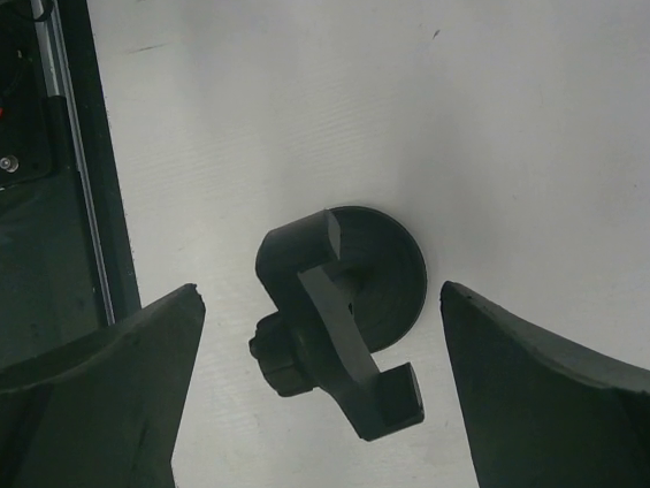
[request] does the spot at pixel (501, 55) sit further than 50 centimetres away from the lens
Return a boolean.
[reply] false
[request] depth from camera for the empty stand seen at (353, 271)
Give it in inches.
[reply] approx. 13.2 inches
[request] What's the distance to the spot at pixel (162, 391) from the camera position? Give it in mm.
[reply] approx. 114 millimetres
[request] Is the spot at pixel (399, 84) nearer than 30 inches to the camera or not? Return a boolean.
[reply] true
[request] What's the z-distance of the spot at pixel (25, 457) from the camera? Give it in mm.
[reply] approx. 63 millimetres
